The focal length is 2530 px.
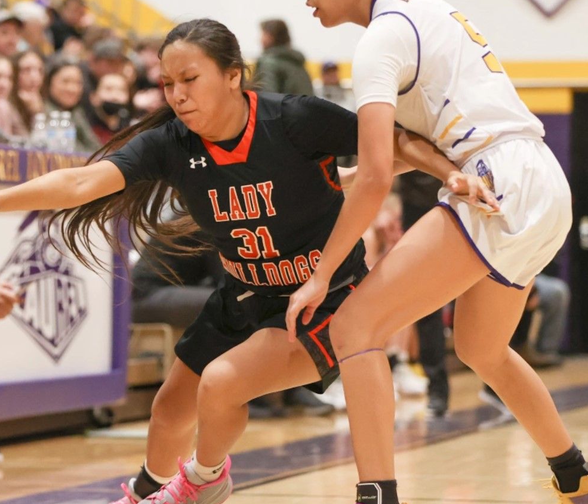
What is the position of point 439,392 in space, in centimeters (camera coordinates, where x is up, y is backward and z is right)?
(-81, -1468, 84)

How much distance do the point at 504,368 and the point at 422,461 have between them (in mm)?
3924

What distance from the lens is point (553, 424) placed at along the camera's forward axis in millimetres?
7273

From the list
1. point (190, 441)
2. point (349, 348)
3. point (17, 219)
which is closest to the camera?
point (349, 348)

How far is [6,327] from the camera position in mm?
11908

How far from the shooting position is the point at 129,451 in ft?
39.3

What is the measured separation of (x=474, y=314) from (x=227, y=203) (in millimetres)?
752

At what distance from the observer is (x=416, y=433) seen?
513 inches

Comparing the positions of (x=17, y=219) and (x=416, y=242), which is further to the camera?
(x=17, y=219)

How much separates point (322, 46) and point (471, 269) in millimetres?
19208

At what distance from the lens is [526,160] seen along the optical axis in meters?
6.67

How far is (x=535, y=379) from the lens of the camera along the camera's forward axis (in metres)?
7.26

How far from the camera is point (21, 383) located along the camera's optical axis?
12065 mm

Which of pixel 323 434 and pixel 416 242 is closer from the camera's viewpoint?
pixel 416 242

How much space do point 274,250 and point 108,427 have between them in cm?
672

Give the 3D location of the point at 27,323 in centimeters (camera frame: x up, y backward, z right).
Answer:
(-34, -1211, -128)

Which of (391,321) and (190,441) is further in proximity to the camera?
(190,441)

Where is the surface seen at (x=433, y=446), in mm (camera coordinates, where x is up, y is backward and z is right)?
(-928, -12092, 666)

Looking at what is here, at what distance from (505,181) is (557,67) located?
60.7ft

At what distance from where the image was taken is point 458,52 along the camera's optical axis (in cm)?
666

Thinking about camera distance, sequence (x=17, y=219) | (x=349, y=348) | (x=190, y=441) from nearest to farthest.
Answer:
(x=349, y=348), (x=190, y=441), (x=17, y=219)

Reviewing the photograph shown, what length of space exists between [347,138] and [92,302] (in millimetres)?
6299

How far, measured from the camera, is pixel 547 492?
9.23m
